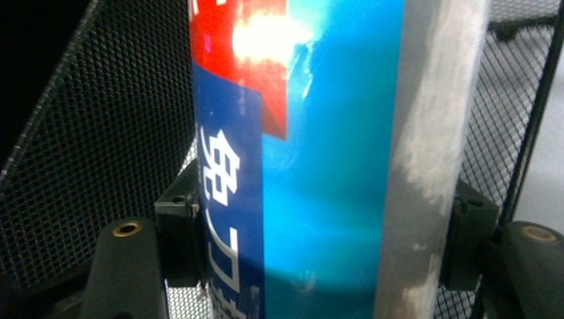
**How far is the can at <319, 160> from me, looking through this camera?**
0.047 meters

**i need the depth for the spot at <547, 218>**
0.135 meters

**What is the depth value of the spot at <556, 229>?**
0.132 meters

